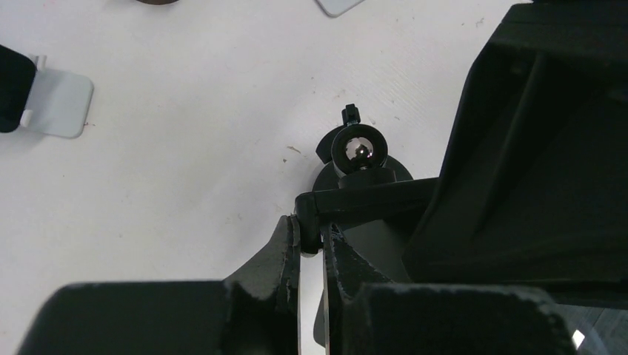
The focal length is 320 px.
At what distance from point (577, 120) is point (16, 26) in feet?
1.540

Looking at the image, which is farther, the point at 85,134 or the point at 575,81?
the point at 85,134

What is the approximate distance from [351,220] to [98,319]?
113 mm

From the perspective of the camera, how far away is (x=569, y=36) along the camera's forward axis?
0.204ft

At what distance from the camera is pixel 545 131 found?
71 mm

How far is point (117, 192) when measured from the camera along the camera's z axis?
327mm

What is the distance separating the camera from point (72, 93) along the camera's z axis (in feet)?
1.058

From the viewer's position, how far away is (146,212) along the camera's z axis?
329mm

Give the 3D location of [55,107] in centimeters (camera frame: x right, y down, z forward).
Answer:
(-26.4, -7.4, 31.9)

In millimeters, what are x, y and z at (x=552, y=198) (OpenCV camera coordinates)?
(49, 4, 67)

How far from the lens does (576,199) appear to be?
6.2 cm

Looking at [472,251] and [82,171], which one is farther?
[82,171]

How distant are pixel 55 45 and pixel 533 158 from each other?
0.433 m

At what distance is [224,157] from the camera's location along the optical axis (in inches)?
13.58

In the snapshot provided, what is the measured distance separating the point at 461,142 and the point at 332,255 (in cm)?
5.2

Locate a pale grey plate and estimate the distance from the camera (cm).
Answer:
(63, 103), 32.0 cm

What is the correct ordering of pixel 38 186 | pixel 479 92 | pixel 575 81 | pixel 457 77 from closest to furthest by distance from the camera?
pixel 575 81 → pixel 479 92 → pixel 38 186 → pixel 457 77

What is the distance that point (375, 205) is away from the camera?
0.137 metres
